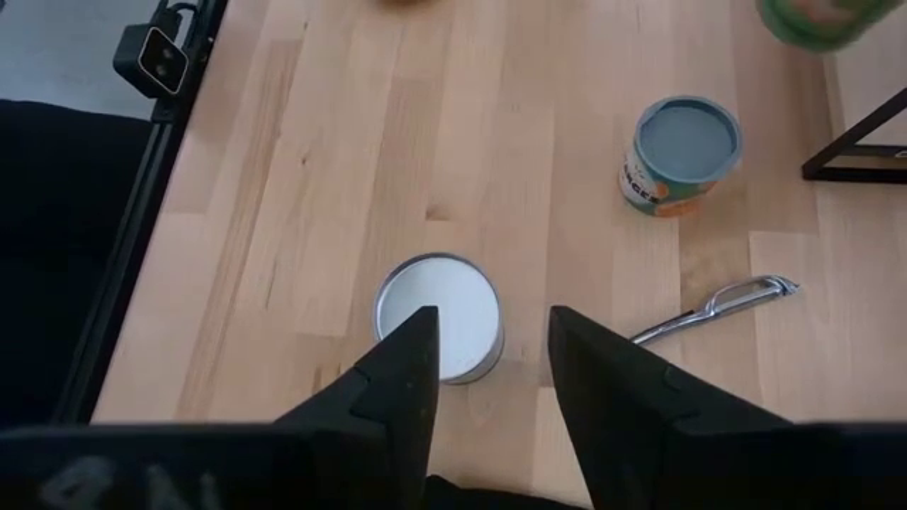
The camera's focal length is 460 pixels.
If we only count the gripper's forward direction, how far is the blue-topped can from the fingertips? 21.2 cm
By how much, and which way, is the metal peeler off to the side of the gripper? Right by 20.8 cm
The metal peeler — how far ahead of the fingertips along the approach axis? 18.5 cm
Say whether the arm needs to shift left or right to align with the blue-topped can. Right
